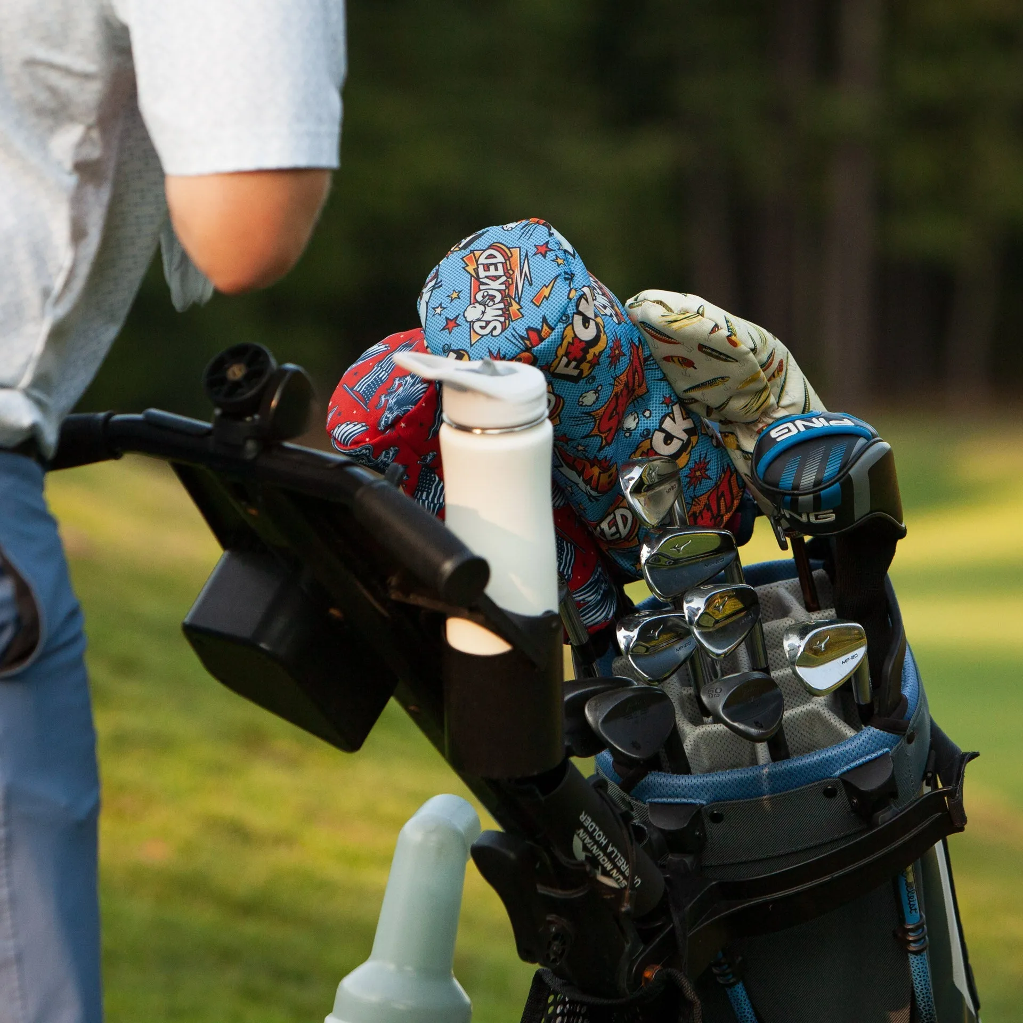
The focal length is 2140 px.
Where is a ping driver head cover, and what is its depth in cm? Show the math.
Location: (828, 473)
Edges: (754, 449), (901, 502)
Span in the image = sqrt((901 - 754)**2 + (502 - 449)**2) = 156 px
Physical span ~ 11.7 cm
Distance = focal length * physical span / span in the image = 2140 * 11.7 / 156 = 160.5 cm
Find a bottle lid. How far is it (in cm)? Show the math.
Location: (484, 391)
Edges: (394, 360), (545, 409)
Span in the image = sqrt((545 - 394)**2 + (409 - 360)**2) = 159 px
Physical span ~ 9.5 cm
Distance = focal length * physical span / span in the image = 2140 * 9.5 / 159 = 127.9 cm
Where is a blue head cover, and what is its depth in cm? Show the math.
Location: (579, 373)
Edges: (465, 238), (702, 524)
Span in the image = sqrt((702 - 465)**2 + (524 - 238)**2) = 371 px
Physical span ~ 28.1 cm
Distance = focal length * physical span / span in the image = 2140 * 28.1 / 371 = 162.1 cm
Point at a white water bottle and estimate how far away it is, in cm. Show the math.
Location: (497, 483)
Edges: (481, 360), (510, 649)
Span in the image = sqrt((510 - 481)**2 + (649 - 360)**2) = 290 px
Physical span ~ 17.5 cm
Distance = focal length * physical span / span in the image = 2140 * 17.5 / 290 = 129.1 cm
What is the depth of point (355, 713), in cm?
141.1
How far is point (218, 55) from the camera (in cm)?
112.3
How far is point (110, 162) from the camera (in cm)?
123.7
